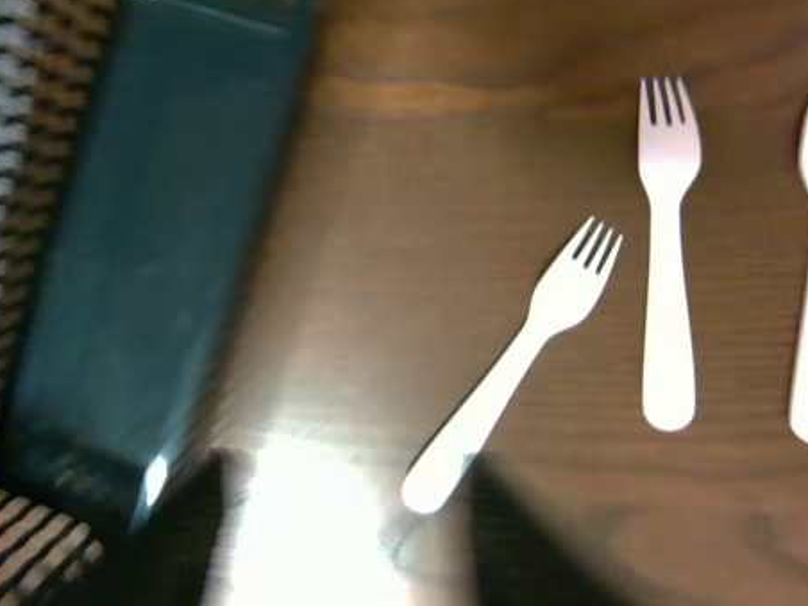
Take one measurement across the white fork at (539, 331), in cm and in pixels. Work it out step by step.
True size ≈ 16.3 cm
Opposite edges: (417, 511), (610, 229)
Size in the image = √((610 - 417)² + (511 - 229)²) = 342 px
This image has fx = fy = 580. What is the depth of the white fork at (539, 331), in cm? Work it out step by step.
Depth = focal length · true size / size in the image = 580 · 16.3 / 342 = 27.6 cm
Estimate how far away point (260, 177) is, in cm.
28.7
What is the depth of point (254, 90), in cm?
28.6
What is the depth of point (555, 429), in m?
0.274
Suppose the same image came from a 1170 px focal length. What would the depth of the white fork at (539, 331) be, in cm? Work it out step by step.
Depth = focal length · true size / size in the image = 1170 · 16.3 / 342 = 55.8 cm
